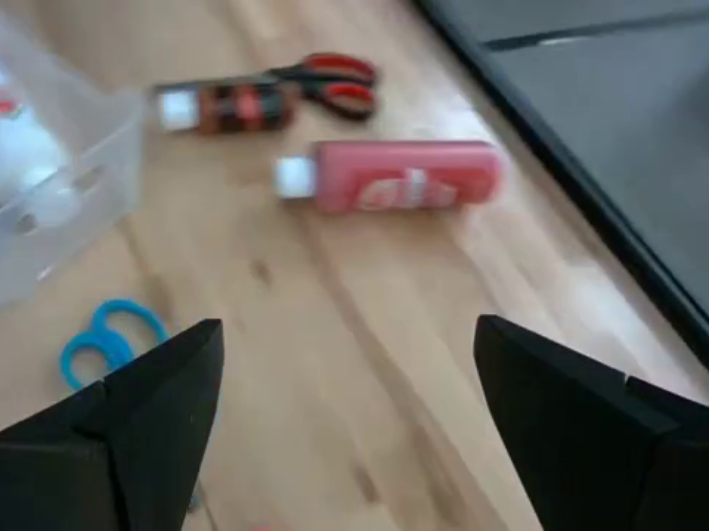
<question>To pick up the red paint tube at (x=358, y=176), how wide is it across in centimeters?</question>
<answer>4.7 centimetres wide.</answer>
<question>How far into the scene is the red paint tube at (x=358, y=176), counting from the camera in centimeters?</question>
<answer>Around 32.3 centimetres.</answer>
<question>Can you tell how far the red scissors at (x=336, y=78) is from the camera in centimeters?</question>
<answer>Approximately 41.6 centimetres.</answer>
